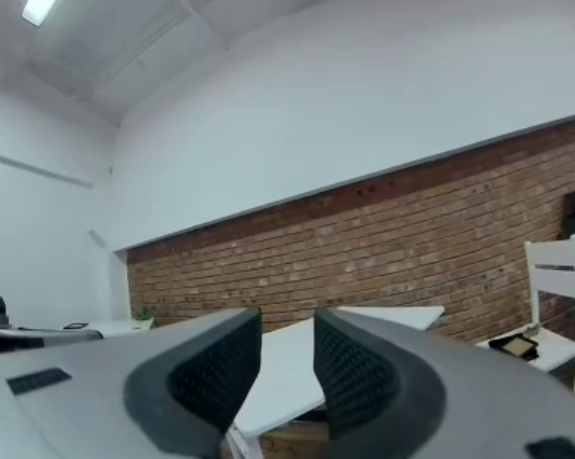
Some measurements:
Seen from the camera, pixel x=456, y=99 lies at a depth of 95.3 cm.
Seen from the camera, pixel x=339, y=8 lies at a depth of 126.5 cm.
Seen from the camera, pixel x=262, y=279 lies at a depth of 144.9 cm.
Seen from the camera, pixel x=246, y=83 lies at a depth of 151.2 cm.
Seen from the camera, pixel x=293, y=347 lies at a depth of 75.8 cm.
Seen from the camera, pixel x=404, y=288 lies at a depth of 112.5 cm.
